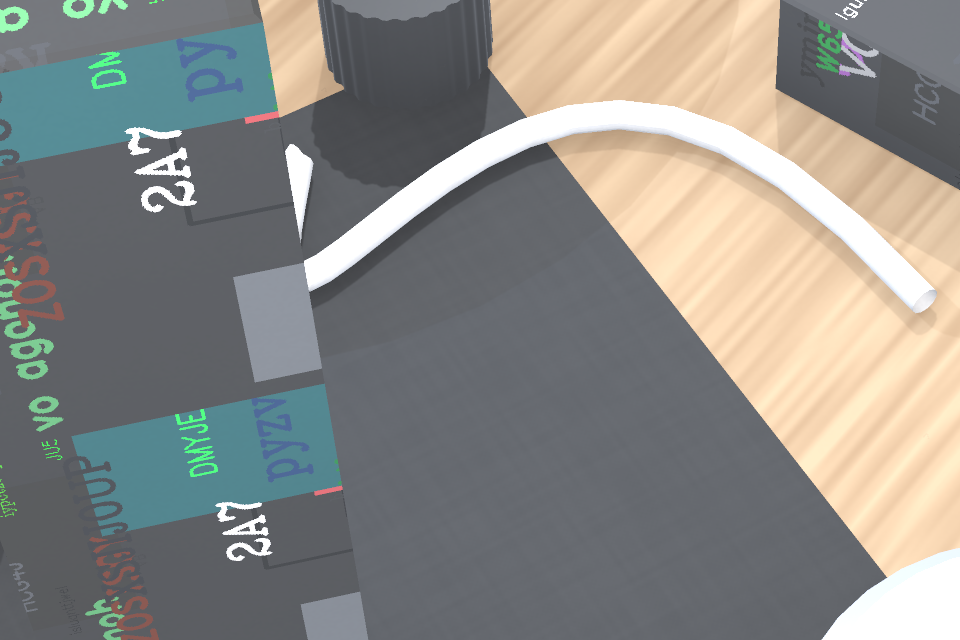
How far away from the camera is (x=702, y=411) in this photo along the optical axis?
50.4 centimetres

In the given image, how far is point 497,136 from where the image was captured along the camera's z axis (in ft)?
1.78

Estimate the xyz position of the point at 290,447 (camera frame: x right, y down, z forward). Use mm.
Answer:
(-25, 17, 347)

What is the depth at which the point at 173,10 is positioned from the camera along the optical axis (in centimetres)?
28.5

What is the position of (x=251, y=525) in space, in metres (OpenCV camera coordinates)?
(-0.031, 0.028, 0.359)

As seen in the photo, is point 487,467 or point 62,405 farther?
point 487,467

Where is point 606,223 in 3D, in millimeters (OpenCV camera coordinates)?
(26, -20, 534)

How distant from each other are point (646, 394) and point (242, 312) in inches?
7.67

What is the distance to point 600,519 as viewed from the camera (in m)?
0.49

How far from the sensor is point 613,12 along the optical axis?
57.0cm

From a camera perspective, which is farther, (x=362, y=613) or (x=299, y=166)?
(x=299, y=166)

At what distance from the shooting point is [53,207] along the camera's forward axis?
300 mm

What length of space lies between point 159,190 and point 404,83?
251mm

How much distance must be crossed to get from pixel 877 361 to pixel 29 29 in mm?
261

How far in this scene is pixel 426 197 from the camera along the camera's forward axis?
534 millimetres

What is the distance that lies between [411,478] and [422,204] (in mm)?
65

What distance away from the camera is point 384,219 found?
1.739ft

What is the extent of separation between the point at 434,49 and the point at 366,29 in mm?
15

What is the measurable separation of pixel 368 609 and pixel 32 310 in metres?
0.18

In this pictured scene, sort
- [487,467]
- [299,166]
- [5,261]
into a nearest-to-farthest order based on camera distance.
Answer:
[5,261], [487,467], [299,166]

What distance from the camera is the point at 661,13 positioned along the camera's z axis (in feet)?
1.87

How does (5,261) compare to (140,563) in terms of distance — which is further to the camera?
(140,563)

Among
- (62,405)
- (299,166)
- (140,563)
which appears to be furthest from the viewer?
(299,166)
